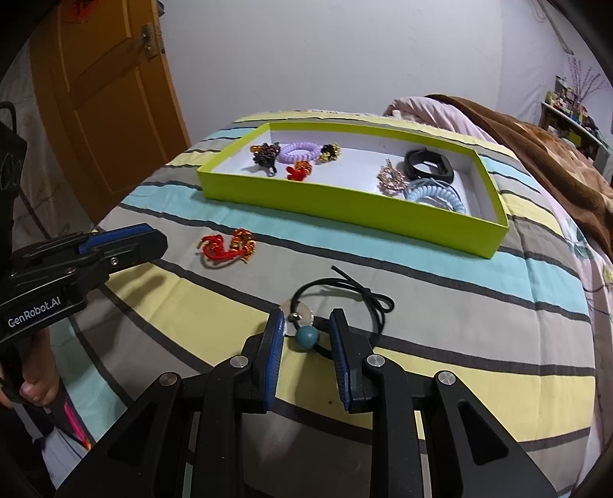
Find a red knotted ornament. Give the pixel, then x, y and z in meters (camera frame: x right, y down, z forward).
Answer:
(228, 247), at (-0.059, -0.008, 0.178)

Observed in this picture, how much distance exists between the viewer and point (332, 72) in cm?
96.2

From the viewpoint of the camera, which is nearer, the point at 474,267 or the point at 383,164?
the point at 474,267

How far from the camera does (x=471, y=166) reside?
21.1cm

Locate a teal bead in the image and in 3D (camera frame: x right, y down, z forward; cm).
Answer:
[307, 337], at (0.1, 4.0, 11.4)

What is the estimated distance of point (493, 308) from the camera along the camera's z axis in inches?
4.62

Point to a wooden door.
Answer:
(104, 96)

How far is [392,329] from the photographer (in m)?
0.122

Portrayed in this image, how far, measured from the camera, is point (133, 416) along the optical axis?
44 mm

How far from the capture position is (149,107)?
70.9 cm

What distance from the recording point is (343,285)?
0.145 m

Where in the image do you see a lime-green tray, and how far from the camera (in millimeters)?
(345, 207), 169 millimeters

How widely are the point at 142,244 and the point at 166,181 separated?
20.9cm

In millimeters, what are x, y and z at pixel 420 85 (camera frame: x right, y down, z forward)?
(684, -1014, 991)

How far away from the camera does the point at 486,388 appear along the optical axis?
8.6cm

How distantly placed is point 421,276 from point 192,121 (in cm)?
144.5

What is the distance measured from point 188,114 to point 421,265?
144.2cm

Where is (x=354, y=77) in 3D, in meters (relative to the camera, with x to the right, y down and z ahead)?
(0.268, -0.973, 0.983)

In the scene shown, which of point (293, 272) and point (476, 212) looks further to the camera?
point (476, 212)

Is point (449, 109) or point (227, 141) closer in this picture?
point (227, 141)

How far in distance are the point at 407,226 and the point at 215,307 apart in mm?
144
